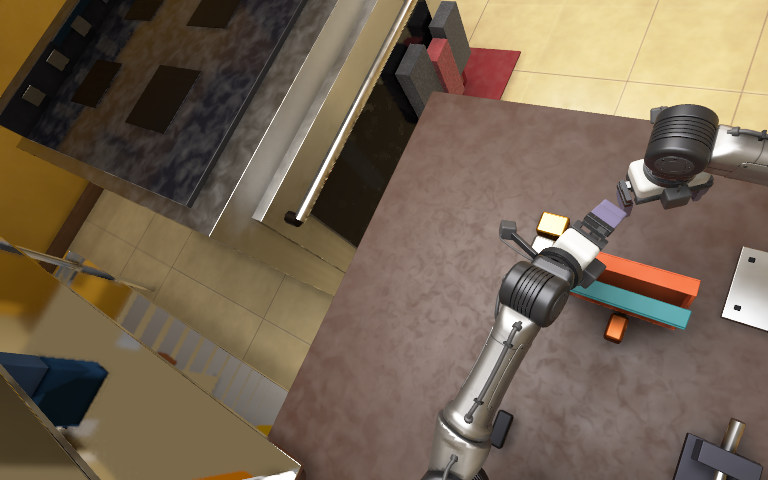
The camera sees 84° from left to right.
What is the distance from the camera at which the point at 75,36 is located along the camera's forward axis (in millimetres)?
1737

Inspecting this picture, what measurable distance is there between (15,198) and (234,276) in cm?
169.5

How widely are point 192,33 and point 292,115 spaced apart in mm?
589

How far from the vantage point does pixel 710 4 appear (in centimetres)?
179.3

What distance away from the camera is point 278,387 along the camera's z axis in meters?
1.437

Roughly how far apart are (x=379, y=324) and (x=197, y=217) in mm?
584

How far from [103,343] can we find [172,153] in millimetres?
604

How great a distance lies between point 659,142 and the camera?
0.551 meters

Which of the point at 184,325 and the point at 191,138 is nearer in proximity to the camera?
the point at 191,138

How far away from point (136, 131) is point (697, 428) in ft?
5.469

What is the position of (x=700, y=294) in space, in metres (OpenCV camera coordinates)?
(0.600, 0.103, 0.804)

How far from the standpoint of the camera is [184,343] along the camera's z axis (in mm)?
1669

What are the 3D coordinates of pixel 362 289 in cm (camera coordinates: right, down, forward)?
(-5.5, 12.8, 109.2)

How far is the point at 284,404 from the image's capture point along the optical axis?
1066mm

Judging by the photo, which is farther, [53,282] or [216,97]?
[53,282]

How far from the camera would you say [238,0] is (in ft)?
4.690

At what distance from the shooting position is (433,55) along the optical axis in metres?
1.528

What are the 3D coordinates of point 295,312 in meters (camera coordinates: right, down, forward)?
(-0.433, 0.355, 2.074)

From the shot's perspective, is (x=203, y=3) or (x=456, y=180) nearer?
(x=456, y=180)

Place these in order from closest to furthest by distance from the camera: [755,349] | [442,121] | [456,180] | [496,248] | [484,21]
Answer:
[755,349]
[496,248]
[456,180]
[442,121]
[484,21]

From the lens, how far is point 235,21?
1399mm

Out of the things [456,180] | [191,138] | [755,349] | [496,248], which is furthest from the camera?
[191,138]

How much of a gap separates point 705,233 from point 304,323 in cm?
162.3
